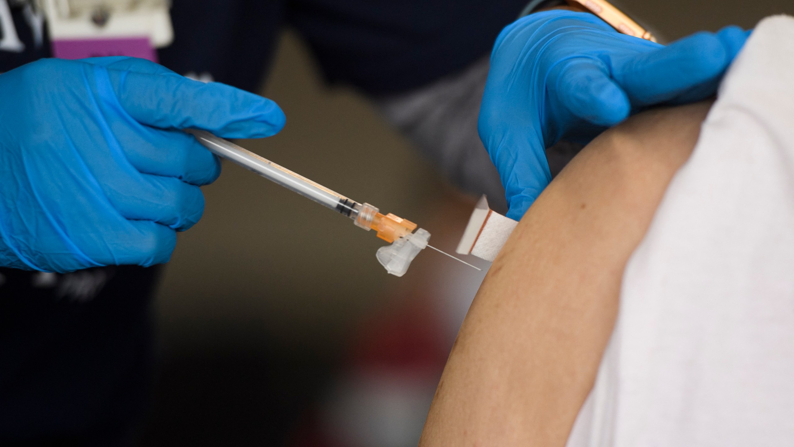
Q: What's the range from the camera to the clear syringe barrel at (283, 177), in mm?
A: 230 mm.
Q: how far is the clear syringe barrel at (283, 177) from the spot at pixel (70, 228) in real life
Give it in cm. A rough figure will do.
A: 9 cm.
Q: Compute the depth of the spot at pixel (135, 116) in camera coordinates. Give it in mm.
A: 229 mm.
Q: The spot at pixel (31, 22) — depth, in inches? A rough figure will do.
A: 11 in.
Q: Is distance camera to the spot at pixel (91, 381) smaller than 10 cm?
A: Nope.
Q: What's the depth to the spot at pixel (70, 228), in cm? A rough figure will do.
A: 23 cm.
